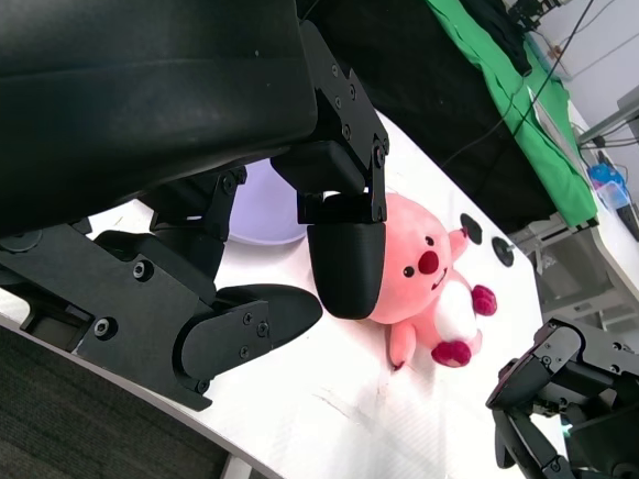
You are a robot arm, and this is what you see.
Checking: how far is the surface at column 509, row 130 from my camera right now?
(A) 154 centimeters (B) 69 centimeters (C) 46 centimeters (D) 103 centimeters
(D)
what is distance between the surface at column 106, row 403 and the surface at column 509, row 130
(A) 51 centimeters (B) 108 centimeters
(B)
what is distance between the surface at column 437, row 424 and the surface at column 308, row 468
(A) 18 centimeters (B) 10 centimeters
(A)
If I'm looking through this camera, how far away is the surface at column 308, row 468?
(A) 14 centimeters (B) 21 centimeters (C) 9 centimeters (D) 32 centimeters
(D)
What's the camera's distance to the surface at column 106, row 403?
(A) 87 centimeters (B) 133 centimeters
(A)
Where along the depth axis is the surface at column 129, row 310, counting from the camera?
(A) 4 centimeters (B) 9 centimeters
(B)
